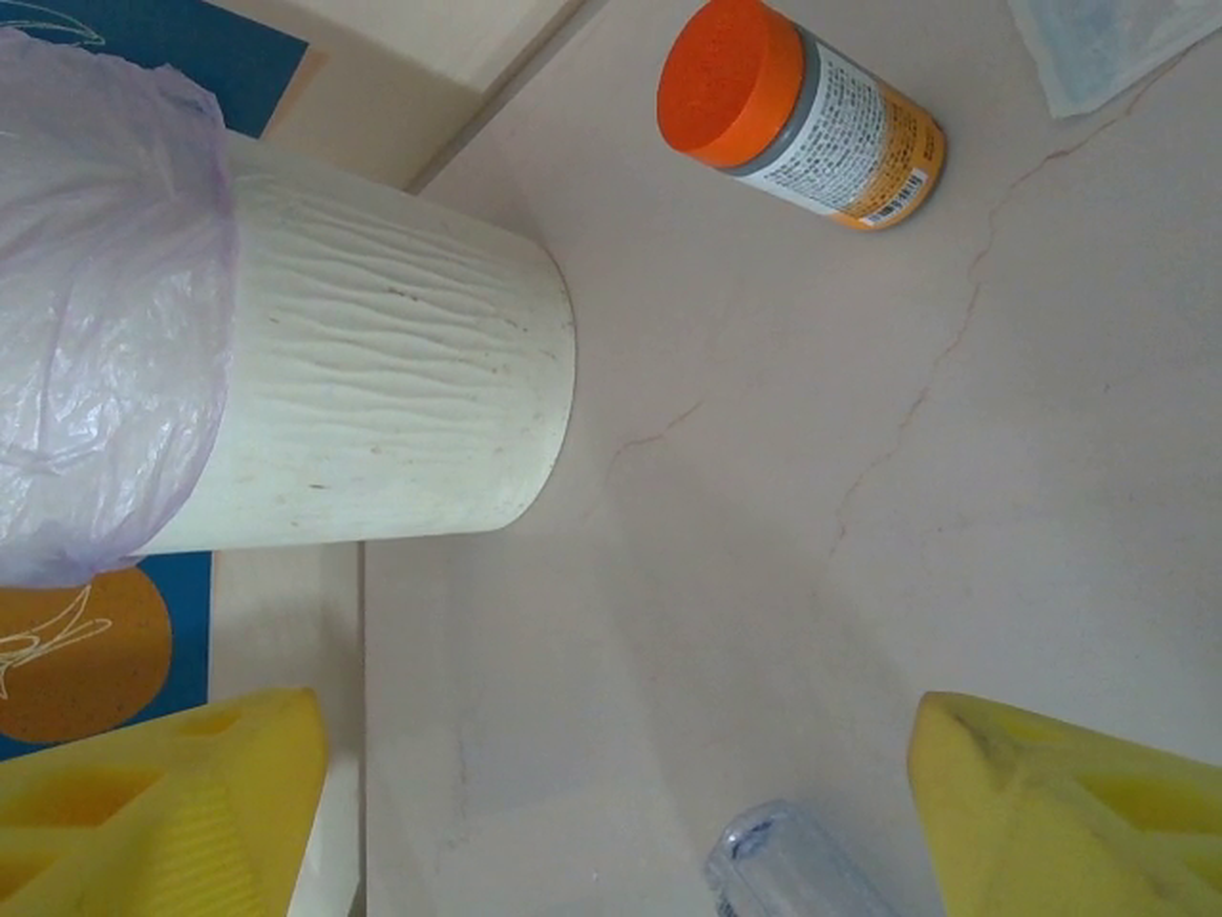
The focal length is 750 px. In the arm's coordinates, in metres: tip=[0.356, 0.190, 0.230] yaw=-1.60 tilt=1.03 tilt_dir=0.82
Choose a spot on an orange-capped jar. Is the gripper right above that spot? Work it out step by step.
Orange-capped jar: pixel (760, 104)
Going straight down, the gripper lands at: (1168, 630)
Offset right in the picture ≈ -0.066 m
Offset up in the picture ≈ 0.162 m
Picture right, in the arm's axes = (cos(yaw), sin(yaw)) = (cos(-1.60), sin(-1.60)) = (-0.029, -1.000)
Picture up, in the arm's axes = (-sin(yaw), cos(yaw)) = (1.000, -0.029)
Move = offset right · picture right + offset up · picture up = -0.066 · (-0.029, -1.000) + 0.162 · (1.000, -0.029) = (0.164, 0.061) m
New position = tip + move = (0.356, 0.190) + (0.164, 0.061) = (0.520, 0.251) m
Length of the move = √(0.164² + 0.061²) = 0.175 m
Lined up (within 0.02 m)? 0.175 ≥ 0.02, so no
